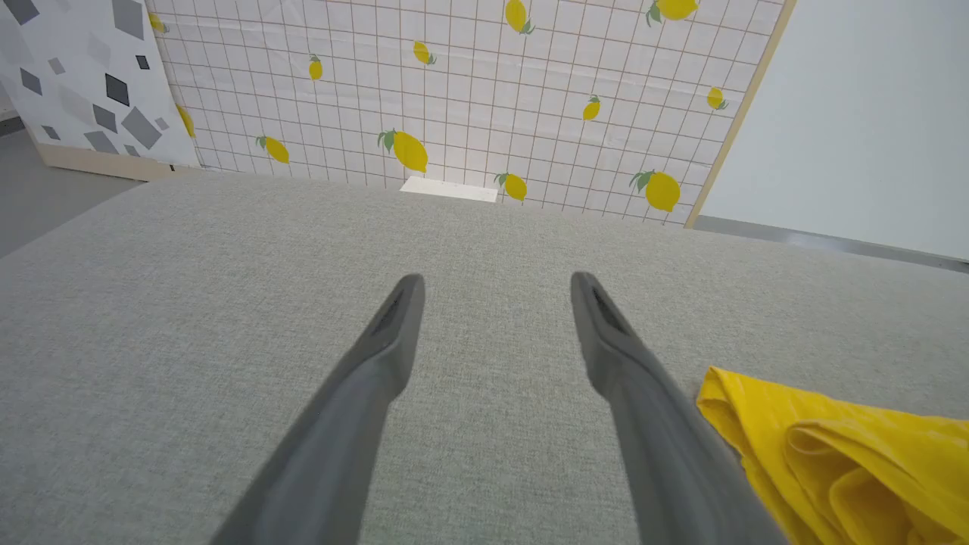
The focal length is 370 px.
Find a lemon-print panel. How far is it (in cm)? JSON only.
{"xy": [454, 91], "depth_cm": 76.6}
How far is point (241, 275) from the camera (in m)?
0.24
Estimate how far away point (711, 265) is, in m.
0.31
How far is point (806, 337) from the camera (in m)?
0.24
